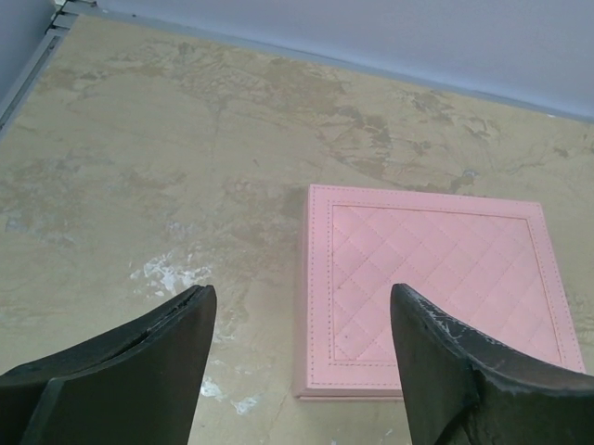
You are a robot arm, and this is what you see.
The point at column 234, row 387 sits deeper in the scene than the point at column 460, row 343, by twenty-eight centimetres.
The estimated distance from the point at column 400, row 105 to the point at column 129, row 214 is thirty-eight centimetres.
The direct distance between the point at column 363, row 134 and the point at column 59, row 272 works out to thirty-eight centimetres.
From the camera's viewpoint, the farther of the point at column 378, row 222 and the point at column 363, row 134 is the point at column 363, row 134.
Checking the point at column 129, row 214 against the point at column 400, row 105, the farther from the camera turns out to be the point at column 400, row 105.
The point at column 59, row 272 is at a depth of forty centimetres.
